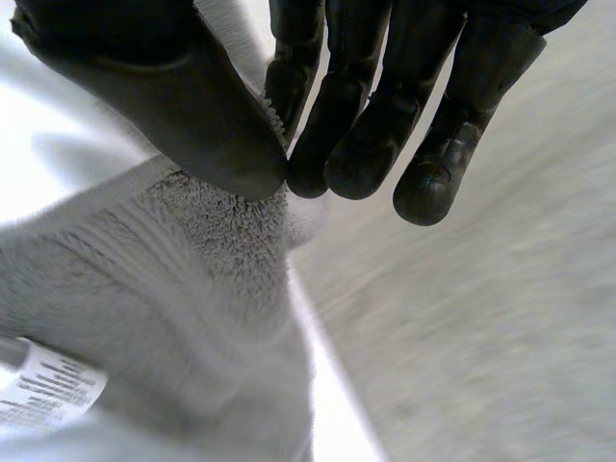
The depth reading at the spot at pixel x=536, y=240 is 54.0 centimeters.
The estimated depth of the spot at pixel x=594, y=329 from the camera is 48.4 centimeters.
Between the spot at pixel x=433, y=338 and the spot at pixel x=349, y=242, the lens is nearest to the spot at pixel x=433, y=338.
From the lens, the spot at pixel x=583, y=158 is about 52.9 centimeters away.
